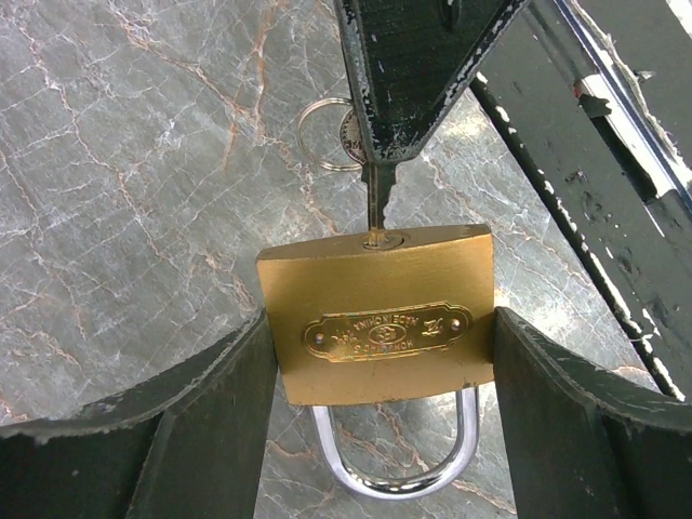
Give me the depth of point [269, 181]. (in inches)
8.1

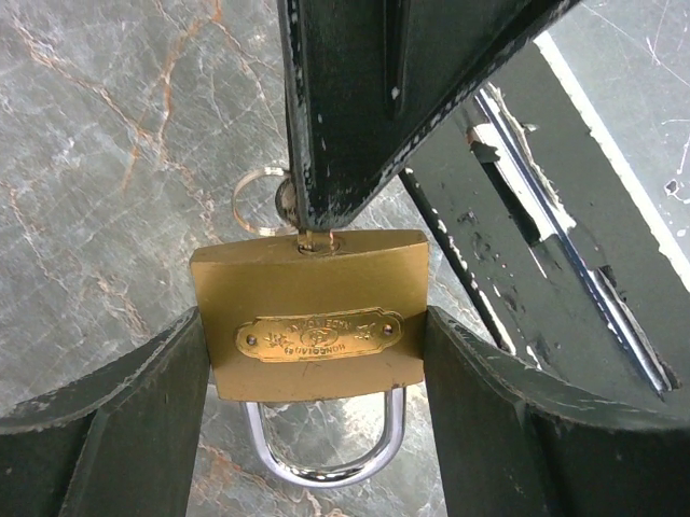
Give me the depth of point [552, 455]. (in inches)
2.5

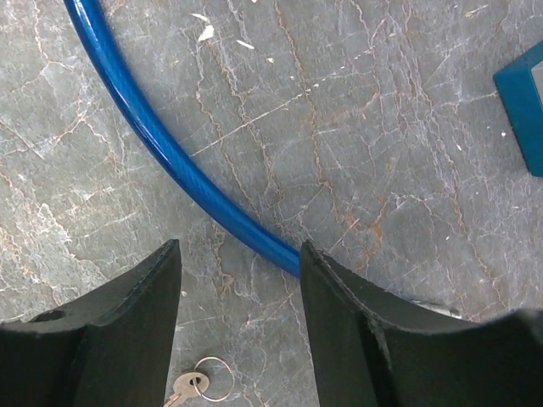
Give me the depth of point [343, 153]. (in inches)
7.3

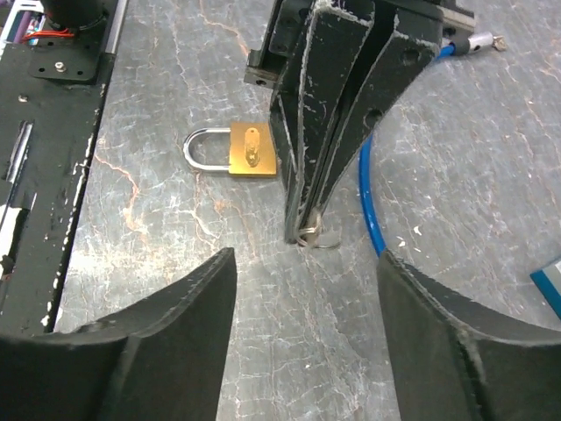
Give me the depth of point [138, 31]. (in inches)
19.5

